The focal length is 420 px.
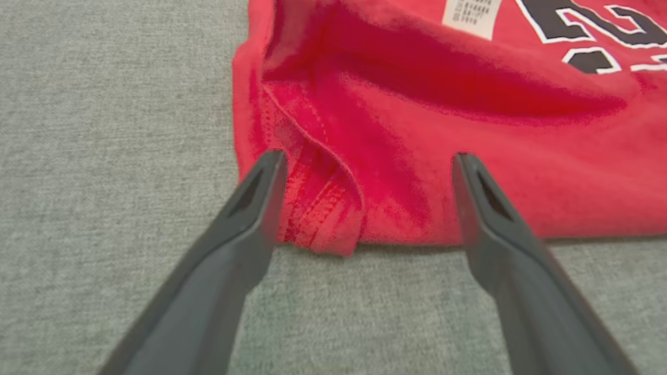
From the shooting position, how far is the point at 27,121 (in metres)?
0.143

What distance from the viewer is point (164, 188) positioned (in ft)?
0.432

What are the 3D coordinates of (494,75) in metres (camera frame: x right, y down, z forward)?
(0.056, -0.039, 0.136)

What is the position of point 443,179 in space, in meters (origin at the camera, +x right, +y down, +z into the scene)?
(0.034, -0.002, 0.125)

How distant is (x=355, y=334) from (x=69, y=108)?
125 mm

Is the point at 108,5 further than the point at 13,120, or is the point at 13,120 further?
the point at 108,5

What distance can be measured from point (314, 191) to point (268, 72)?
0.043 m

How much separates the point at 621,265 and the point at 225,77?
154 mm

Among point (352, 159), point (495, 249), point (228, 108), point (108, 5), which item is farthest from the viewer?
point (108, 5)

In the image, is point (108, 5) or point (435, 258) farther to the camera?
point (108, 5)

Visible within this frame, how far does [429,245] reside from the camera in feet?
0.413

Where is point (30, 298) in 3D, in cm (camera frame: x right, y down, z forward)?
(-8.0, 2.9, 11.3)

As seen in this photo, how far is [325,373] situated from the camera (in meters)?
0.108

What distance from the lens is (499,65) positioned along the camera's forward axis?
0.133 m

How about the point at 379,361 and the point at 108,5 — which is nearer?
the point at 379,361

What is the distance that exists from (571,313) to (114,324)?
0.106 m

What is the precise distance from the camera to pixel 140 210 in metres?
0.127

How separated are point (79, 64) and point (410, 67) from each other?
0.421 ft

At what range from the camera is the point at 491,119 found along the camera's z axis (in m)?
0.148

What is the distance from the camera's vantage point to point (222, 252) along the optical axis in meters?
0.077

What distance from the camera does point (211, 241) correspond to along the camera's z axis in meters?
0.079

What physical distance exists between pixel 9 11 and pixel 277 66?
141 mm

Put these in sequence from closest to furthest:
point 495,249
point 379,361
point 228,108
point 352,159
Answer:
point 495,249
point 379,361
point 352,159
point 228,108
